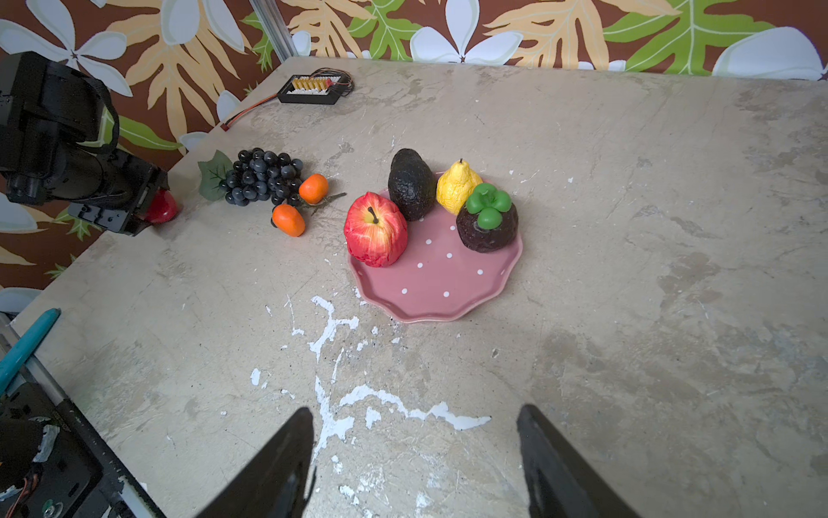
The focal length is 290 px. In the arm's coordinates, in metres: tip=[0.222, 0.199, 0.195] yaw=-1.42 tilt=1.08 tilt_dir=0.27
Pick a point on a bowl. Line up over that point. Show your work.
Bowl: at (430, 314)
Spot straight below the gripper: (458, 452)
Gap right in the picture ≈ -0.017 m
Gap up in the picture ≈ 0.113 m
Picture right, in the arm's axes = (cos(yaw), sin(yaw)) = (cos(-1.42), sin(-1.42)) = (0.150, -0.989)
Picture up, in the arm's axes = (-sin(yaw), cos(yaw)) = (0.989, 0.150)
Move = gap right * picture right + gap up * picture up = -0.017 * (0.150, -0.989) + 0.113 * (0.989, 0.150) = (0.109, 0.034) m
Goal = tip + move = (0.222, 0.199) + (0.109, 0.034) = (0.331, 0.233) m
Length of the move = sqrt(0.109^2 + 0.034^2) = 0.114 m
Lined up before the move (within 0.02 m)? 0.114 >= 0.02, so no
